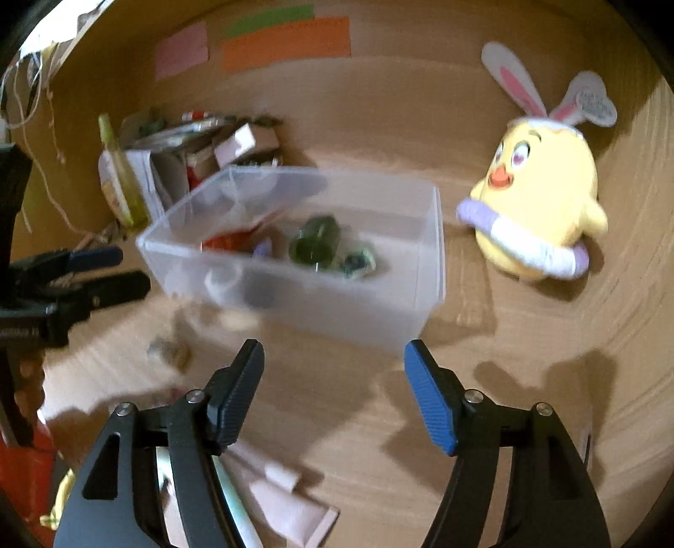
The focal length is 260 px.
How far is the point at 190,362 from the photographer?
19.4 centimetres

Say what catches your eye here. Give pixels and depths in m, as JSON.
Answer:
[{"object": "yellow chick toy", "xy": [544, 211], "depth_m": 0.166}]

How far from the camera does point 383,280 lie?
254 millimetres

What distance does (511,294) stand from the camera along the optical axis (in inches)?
9.16

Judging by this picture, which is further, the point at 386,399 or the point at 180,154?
the point at 180,154

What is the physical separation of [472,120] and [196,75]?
45.3 cm

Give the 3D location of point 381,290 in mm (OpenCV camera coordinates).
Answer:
(28, 6, 148)

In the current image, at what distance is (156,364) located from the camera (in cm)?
19.1

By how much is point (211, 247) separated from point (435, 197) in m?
0.218

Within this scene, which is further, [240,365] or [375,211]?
[375,211]

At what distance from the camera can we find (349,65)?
0.846 feet

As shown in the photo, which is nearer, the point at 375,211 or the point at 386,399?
the point at 386,399

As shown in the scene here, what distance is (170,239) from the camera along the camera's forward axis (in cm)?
23.1

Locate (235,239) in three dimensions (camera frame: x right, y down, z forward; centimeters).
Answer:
(-9.6, -4.0, 24.4)

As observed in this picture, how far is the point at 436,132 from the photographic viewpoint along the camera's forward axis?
0.288 m

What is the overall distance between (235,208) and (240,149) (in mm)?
86

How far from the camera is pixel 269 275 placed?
0.169 meters

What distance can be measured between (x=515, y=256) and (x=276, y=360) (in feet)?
0.715
